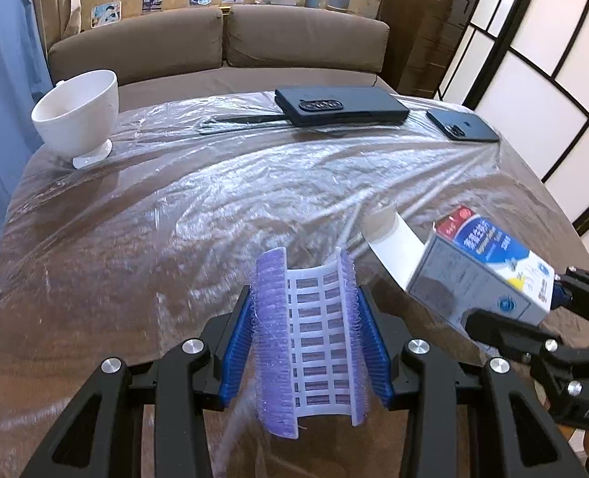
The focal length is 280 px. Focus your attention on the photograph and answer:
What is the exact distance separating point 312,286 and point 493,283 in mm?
86

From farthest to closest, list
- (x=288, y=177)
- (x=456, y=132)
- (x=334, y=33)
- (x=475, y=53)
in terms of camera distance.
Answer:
(x=334, y=33) > (x=475, y=53) > (x=456, y=132) > (x=288, y=177)

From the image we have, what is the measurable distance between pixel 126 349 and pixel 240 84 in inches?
48.96

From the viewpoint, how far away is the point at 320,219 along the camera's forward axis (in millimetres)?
197

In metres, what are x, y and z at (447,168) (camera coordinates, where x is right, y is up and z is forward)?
(0.163, 0.074, 0.261)

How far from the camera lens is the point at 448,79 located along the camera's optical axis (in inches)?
49.27

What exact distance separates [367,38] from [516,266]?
1598mm

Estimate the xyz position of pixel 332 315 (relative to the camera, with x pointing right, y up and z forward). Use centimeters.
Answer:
(1.4, -2.8, 10.1)

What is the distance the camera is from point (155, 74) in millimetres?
1100

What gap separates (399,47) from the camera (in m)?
1.29

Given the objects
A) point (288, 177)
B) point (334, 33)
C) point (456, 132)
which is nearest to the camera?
point (288, 177)

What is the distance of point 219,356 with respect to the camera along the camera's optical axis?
77 mm

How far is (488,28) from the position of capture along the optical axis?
0.75m

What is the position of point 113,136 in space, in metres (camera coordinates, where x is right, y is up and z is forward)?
(-0.179, 0.098, 0.221)

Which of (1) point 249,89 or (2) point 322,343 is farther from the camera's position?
(1) point 249,89

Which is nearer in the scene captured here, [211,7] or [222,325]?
[222,325]

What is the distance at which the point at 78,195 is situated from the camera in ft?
0.58

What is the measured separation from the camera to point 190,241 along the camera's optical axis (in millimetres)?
172

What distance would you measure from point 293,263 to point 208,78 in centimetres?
128.2

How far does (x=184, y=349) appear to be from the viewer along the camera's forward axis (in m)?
0.07

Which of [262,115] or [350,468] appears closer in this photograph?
[350,468]

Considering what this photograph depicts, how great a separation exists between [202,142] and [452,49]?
1799 millimetres

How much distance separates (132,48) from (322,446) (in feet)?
4.92
